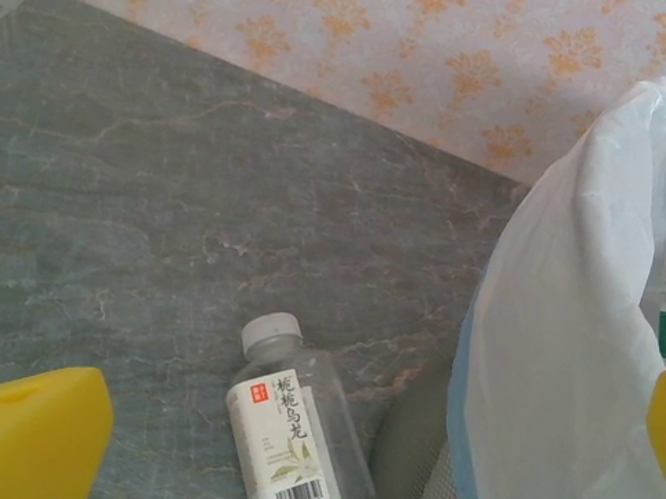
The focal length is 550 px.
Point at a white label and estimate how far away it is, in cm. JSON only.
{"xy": [275, 425], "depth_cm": 32.3}
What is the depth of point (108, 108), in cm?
48.7
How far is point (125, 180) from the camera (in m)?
0.447
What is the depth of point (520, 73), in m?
0.538
